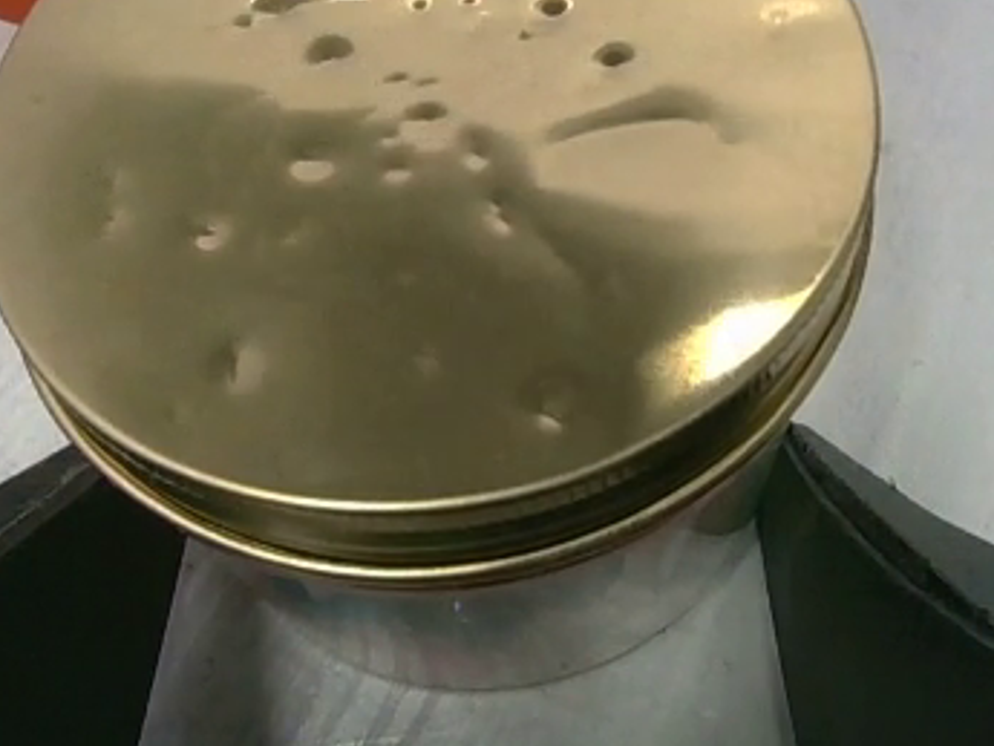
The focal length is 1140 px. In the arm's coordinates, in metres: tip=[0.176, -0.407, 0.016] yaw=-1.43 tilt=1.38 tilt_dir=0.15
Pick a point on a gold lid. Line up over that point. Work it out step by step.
Gold lid: pixel (430, 151)
Going straight down, the gripper lands at: (472, 445)
Offset right in the image ≈ 0.001 m
Offset up in the image ≈ 0.003 m
Image right, in the arm's axes = (cos(yaw), sin(yaw)) = (cos(-1.43), sin(-1.43)) = (0.140, -0.990)
Image up, in the arm's axes = (-sin(yaw), cos(yaw)) = (0.990, 0.140)
Move = offset right · image right + offset up · image up = 0.001 · (0.140, -0.990) + 0.003 · (0.990, 0.140) = (0.003, -0.001) m
New position = tip + move = (0.176, -0.407) + (0.003, -0.001) = (0.179, -0.408) m
Length of the move = √(0.003² + (-0.001)²) = 0.003 m
Lined up before moving (within 0.02 m)? 0.003 < 0.02, so yes
